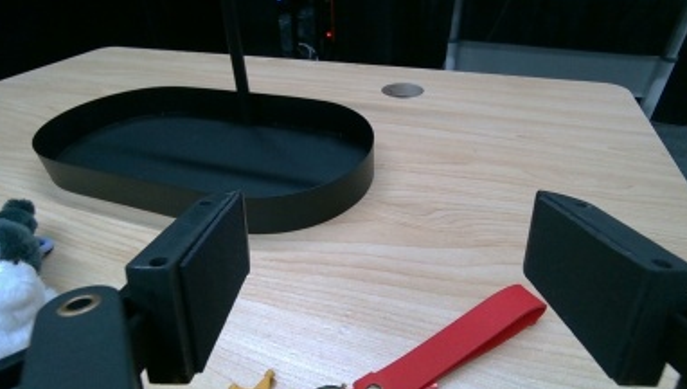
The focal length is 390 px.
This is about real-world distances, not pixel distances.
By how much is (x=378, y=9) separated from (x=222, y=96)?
1454 millimetres

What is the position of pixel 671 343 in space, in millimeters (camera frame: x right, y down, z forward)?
(55, 25, 63)

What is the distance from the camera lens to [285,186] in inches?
11.77

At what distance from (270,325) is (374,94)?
0.323 metres

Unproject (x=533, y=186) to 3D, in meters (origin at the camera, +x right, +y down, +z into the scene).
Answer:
(0.142, -0.006, 0.288)

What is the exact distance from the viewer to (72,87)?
0.523 metres

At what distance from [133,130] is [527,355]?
0.391m

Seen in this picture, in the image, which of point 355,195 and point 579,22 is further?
point 579,22

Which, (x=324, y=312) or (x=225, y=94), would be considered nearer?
(x=324, y=312)

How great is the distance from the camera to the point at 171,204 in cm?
26.8

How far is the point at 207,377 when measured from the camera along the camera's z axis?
178 millimetres

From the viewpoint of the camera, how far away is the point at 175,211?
0.886ft

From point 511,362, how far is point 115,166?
1.088 feet

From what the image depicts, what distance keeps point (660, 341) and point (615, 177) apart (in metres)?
0.279

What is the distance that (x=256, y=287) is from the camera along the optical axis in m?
0.220

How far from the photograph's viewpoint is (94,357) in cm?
5.1

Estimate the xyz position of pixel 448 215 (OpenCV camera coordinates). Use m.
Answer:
(0.072, 0.014, 0.265)

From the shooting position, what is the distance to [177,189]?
25.7 cm

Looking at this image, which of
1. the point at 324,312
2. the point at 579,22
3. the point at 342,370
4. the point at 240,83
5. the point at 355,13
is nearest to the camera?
the point at 342,370

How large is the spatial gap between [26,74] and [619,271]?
74.1 cm

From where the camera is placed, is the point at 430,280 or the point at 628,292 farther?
the point at 430,280

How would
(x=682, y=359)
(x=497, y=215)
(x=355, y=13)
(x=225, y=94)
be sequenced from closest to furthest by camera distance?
(x=682, y=359) < (x=497, y=215) < (x=225, y=94) < (x=355, y=13)

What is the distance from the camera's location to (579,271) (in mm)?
78
